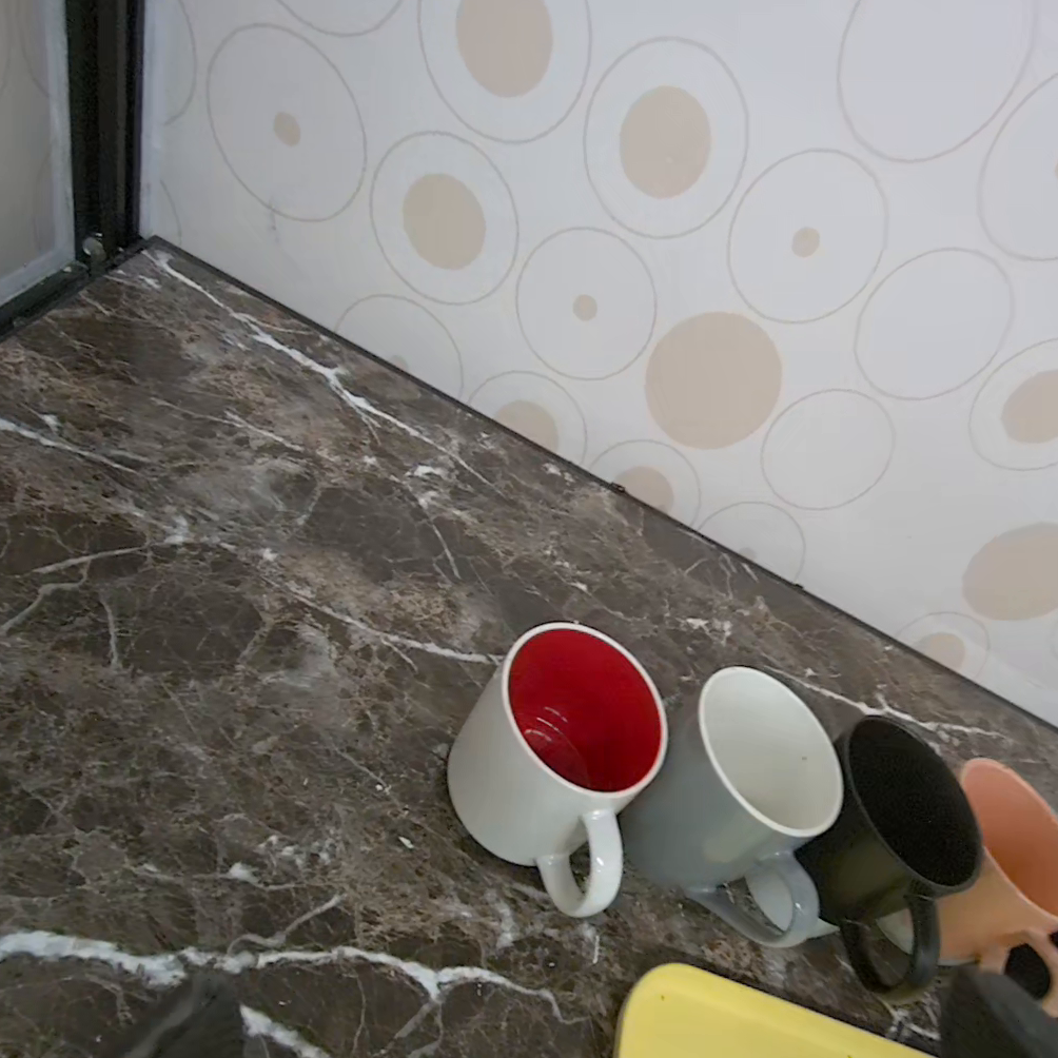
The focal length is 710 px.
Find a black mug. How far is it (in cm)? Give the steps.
Location: (874, 860)
Edge pixels: (851, 963), (928, 747)
Size in the image = √((928 - 851)² + (963 - 747)²) = 229 px
Actual size ≈ 11.6 cm
Distance from the camera = focal length · actual size / size in the image = 710 · 11.6 / 229 = 36.0 cm
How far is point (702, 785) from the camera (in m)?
0.31
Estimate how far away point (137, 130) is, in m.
0.47
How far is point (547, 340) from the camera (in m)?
0.54
